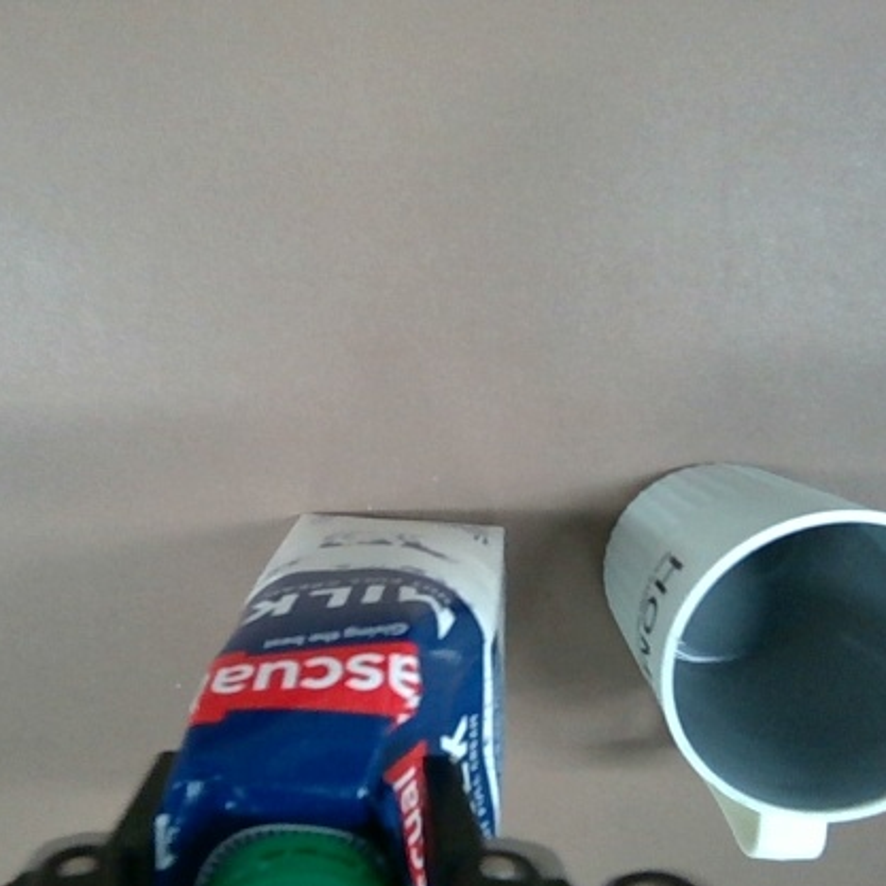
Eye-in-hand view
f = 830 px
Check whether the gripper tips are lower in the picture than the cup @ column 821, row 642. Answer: Yes.
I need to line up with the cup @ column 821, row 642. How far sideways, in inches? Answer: About 6.4 in right, I think.
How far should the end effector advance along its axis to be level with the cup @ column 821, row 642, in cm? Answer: Looks like 10.5 cm.
